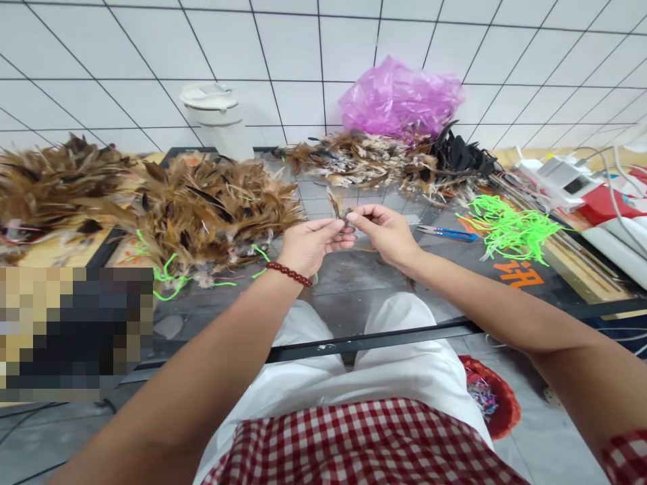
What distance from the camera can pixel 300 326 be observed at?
0.581m

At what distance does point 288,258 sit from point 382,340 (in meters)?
0.173

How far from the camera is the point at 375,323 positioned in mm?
576

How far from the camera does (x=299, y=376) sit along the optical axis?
41.9cm

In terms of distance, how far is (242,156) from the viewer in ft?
1.624

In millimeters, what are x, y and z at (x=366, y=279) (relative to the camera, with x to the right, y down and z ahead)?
(235, 257, 1106)

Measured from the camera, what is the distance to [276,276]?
0.256 m

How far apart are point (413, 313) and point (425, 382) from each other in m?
0.190

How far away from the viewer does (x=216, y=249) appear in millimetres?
309

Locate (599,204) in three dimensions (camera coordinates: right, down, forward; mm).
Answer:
(582, -108, 372)

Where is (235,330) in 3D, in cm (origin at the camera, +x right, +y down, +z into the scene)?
(-8.3, 11.3, 21.8)

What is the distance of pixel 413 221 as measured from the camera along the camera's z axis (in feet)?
3.211

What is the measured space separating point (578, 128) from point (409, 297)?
79.6 cm

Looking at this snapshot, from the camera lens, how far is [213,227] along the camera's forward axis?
331mm

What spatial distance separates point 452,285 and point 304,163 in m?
0.456

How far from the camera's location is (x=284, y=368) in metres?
0.441

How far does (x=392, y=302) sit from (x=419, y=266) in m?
0.384
